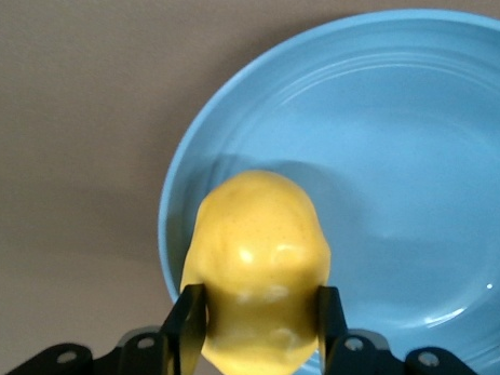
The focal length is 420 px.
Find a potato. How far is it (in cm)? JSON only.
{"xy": [257, 275], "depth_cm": 14.3}
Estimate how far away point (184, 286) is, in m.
0.17
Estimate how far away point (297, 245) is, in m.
0.15
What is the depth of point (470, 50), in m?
0.15
